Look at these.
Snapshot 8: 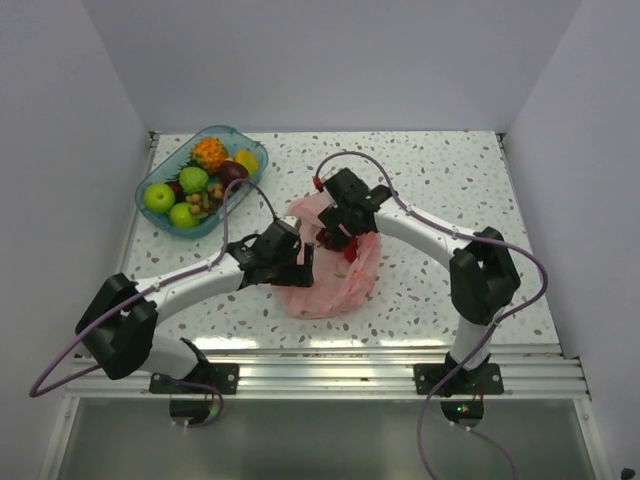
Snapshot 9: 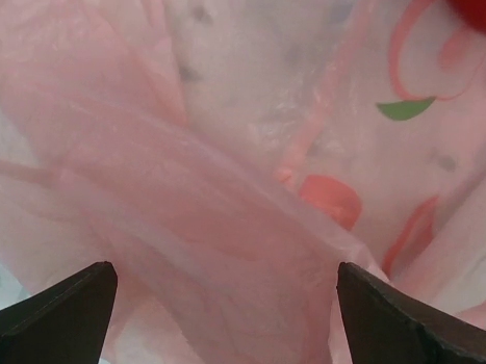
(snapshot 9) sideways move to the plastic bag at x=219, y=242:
left by 5 millimetres
